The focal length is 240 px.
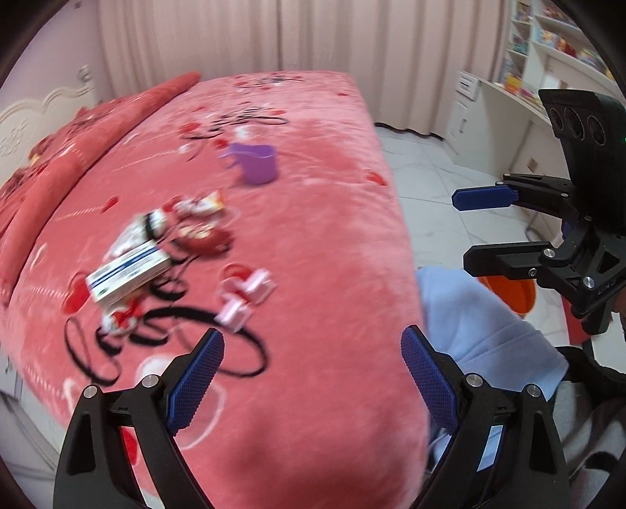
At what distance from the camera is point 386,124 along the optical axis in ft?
5.557

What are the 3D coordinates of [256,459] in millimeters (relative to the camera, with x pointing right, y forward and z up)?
(-47, 154, -162)

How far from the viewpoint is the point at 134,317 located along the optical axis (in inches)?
8.90

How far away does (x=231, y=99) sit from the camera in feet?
2.411

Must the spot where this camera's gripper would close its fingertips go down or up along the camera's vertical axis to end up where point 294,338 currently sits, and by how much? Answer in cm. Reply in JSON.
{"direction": "down", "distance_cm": 3.0}

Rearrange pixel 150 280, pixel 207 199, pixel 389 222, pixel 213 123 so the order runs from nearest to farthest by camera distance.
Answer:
1. pixel 150 280
2. pixel 207 199
3. pixel 389 222
4. pixel 213 123

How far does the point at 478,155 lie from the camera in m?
1.316

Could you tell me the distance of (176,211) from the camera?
32.0 cm

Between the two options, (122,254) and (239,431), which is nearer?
(239,431)

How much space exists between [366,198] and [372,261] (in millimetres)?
121

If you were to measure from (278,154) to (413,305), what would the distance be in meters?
0.361

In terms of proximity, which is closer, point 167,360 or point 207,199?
point 167,360

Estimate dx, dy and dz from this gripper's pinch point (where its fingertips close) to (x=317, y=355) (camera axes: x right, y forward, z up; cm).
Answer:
(0.6, 8.3, -4.4)

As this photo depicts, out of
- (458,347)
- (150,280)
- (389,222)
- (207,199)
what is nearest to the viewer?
(458,347)

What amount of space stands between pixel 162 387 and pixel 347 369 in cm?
17.2

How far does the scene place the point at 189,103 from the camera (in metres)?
0.795

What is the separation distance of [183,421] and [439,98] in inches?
84.52

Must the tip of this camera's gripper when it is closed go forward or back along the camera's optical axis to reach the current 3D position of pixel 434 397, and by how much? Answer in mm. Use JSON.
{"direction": "back", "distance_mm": 58}

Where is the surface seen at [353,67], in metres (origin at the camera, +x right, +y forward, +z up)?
(0.306, 1.256, 1.448)

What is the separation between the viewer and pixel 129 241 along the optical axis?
27.9 centimetres

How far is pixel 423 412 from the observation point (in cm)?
19.3

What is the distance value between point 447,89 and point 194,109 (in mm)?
1768

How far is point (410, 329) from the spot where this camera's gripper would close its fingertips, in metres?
0.054

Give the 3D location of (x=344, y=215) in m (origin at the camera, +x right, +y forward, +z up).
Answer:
(0.047, 0.326, 0.075)

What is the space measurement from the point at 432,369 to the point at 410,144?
190.3cm

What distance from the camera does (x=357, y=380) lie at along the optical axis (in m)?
0.200

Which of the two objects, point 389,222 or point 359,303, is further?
point 389,222
